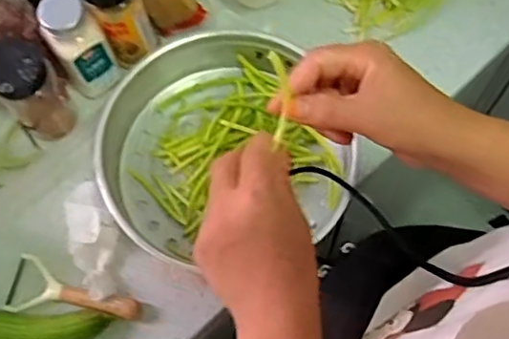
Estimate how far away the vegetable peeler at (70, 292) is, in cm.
62.9
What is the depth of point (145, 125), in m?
0.62
